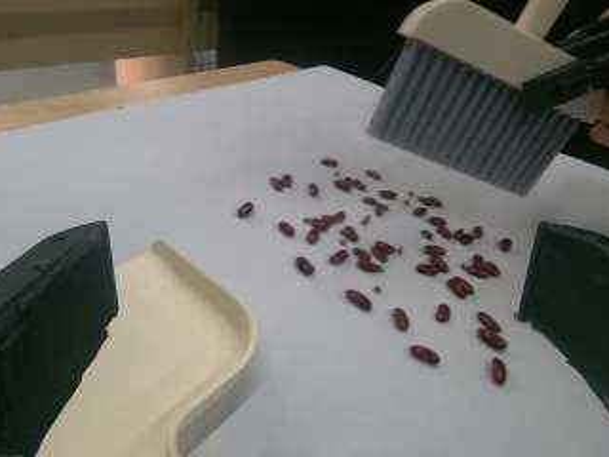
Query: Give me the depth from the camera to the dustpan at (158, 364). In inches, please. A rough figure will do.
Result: 8 in.
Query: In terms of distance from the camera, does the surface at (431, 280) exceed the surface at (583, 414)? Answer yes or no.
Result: Yes.
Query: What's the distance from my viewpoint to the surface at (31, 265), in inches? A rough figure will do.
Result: 3 in.
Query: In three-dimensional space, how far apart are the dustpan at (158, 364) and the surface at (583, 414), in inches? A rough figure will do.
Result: 9 in.
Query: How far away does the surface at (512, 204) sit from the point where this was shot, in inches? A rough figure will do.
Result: 16 in.
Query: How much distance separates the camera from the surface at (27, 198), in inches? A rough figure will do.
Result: 11 in.
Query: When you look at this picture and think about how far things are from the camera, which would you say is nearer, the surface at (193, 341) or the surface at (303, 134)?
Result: The surface at (193, 341).
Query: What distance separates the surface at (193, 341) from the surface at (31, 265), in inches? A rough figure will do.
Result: 6 in.
